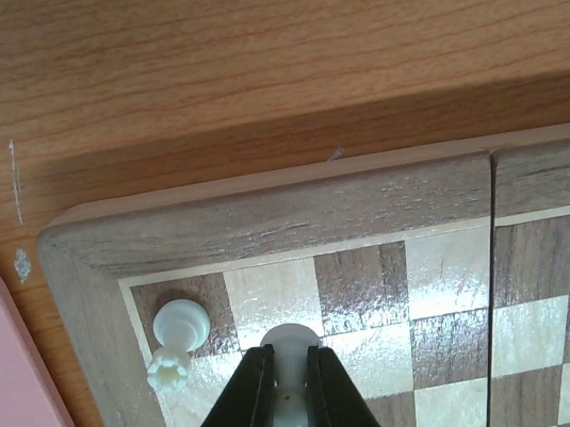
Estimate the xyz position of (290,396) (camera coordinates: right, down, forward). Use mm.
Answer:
(1, 40, 89)

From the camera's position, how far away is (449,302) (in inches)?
5.56

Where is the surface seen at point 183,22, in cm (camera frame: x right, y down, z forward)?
(-3.2, -6.0, 13.2)

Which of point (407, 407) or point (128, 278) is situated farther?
point (407, 407)

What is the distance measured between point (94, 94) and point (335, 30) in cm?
8.1

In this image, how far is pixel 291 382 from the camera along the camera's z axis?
0.091 m

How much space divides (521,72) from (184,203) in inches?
4.85

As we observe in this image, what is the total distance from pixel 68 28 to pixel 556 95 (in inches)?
6.54

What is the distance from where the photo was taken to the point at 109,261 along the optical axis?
13.0 centimetres

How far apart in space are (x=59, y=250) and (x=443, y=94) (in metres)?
0.136

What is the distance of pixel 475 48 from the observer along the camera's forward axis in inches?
5.54

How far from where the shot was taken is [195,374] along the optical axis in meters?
0.145

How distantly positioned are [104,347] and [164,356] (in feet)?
0.131

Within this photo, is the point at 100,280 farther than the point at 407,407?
No

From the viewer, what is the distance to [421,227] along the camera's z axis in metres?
0.132

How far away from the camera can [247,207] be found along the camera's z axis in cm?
12.7

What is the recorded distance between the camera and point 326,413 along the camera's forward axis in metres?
0.062

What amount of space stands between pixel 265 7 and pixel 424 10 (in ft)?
0.169

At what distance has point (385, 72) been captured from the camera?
0.141 metres

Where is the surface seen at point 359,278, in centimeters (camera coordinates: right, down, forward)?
(2.5, 2.1, 13.6)

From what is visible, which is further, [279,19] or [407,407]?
[407,407]
